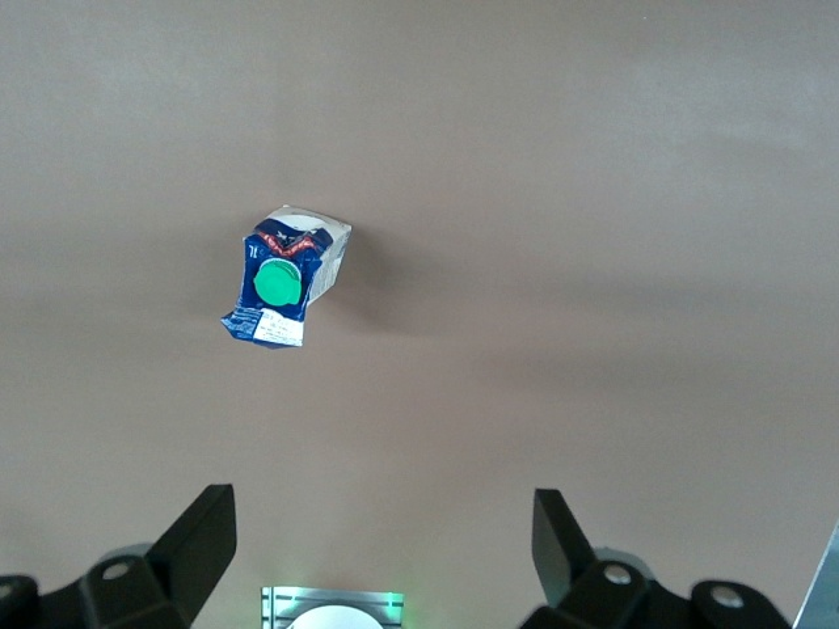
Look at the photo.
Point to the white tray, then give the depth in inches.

I'd need a view that shows the white tray, and this one doesn't.

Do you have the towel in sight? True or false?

false

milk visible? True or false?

true

